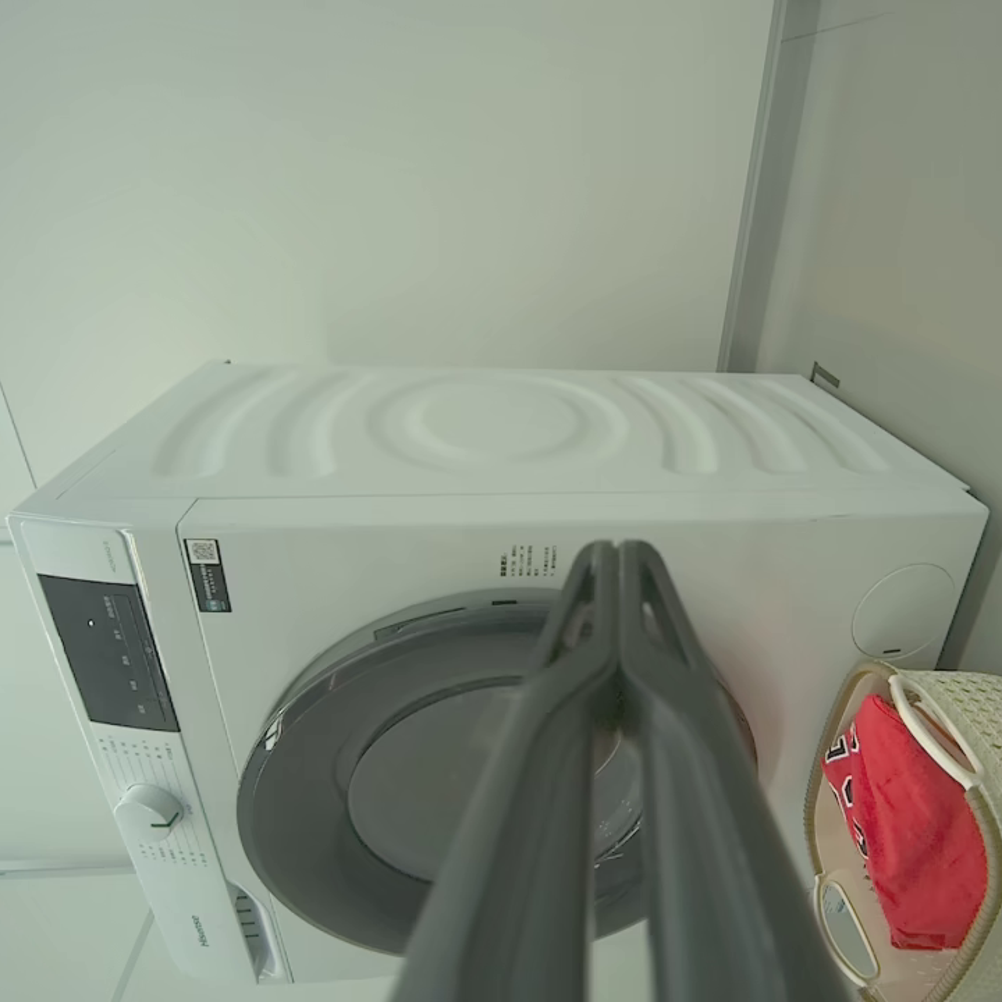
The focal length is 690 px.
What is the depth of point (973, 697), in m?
0.511
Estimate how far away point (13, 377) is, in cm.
102.0
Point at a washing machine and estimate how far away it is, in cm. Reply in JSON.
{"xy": [299, 547], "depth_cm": 53.9}
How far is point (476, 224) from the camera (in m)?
0.991
